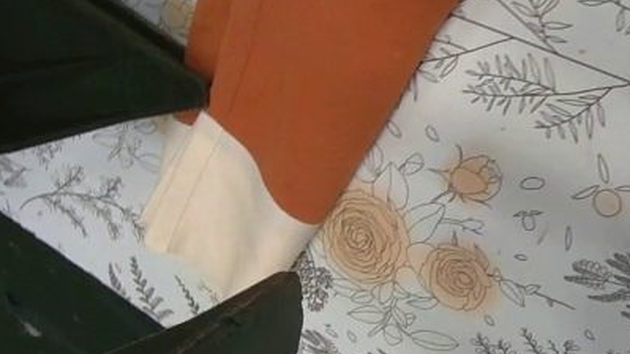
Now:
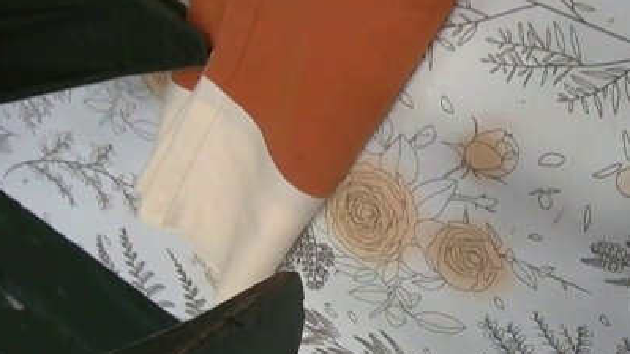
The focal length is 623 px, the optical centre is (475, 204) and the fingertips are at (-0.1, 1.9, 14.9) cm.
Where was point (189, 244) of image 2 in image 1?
[193, 270]
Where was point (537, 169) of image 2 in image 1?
[519, 193]
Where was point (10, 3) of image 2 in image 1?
[19, 54]
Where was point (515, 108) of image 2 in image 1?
[496, 135]
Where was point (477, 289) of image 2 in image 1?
[468, 308]
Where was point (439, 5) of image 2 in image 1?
[420, 41]
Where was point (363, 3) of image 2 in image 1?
[348, 41]
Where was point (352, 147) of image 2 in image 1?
[343, 175]
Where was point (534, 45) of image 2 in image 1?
[511, 75]
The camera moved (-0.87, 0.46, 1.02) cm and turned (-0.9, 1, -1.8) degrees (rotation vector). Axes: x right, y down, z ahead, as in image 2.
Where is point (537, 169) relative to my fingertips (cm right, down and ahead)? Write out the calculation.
Match in image 1: (519, 193)
Lens distortion: small
Corrected for the turn = (519, 193) rotated by (0.9, -1, 1.8) degrees = (509, 184)
Shift in x = 509 - 537 = -28 px
Pixels from centre = 509 - 475 = 34 px
Depth = (focal length × move right - pixels from centre × move ahead) / shift = (623 × (-0.87) - 34 × 1.02) / (-28) = (-542.01 - 34.68) / (-28) = -576.69 / (-28) = 20.6 cm
Right of the camera = (x - centre x) × depth / focal length = (537 - 475) × 20.6 / 623 = 2.1 cm
Down from the camera = (y - centre y) × depth / focal length = (169 - 204) × 20.6 / 623 = -1.2 cm
Offset = (right, down, depth) - fingertips = (2.1, -1.2, 20.6) - (-0.1, 1.9, 14.9) = (2.2, -3.1, 5.7) cm
Would the fingertips close on that exact spot? no
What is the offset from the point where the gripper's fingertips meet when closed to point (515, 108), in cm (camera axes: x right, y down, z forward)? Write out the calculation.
Match in image 1: (496, 135)
Lens distortion: small
Corrected for the turn = (496, 135) rotated by (0.9, -1, 1.8) degrees = (487, 126)
Shift in x = 487 - 515 = -28 px
Pixels from centre = 487 - 475 = 12 px
Depth = (focal length × move right - pixels from centre × move ahead) / shift = (623 × (-0.87) - 12 × 1.02) / (-28) = (-542.01 - 12.24) / (-28) = -554.25 / (-28) = 19.8 cm
Right of the camera = (x - centre x) × depth / focal length = (515 - 475) × 19.8 / 623 = 1.3 cm
Down from the camera = (y - centre y) × depth / focal length = (108 - 204) × 19.8 / 623 = -3.1 cm
Offset = (right, down, depth) - fingertips = (1.3, -3.1, 19.8) - (-0.1, 1.9, 14.9) = (1.4, -5.0, 4.9) cm
Would the fingertips close on that exact spot? no
